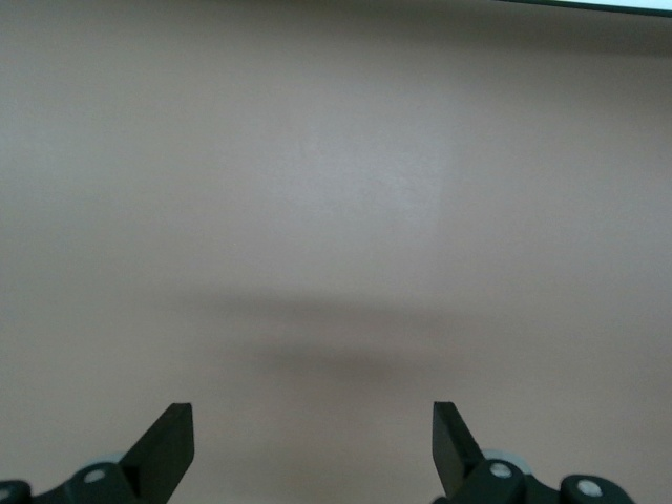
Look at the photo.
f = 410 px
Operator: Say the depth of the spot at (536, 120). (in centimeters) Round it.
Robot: Roughly 53 centimeters from the viewpoint.
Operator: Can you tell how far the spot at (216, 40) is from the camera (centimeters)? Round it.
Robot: The camera is 53 centimeters from the spot at (216, 40).
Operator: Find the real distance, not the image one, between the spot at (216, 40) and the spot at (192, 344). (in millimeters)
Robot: My estimate is 413 millimeters.
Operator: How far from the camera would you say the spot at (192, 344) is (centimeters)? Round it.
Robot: It's roughly 57 centimeters from the lens.
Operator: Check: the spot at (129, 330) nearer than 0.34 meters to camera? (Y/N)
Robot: N
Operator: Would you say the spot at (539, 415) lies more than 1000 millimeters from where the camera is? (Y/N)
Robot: N
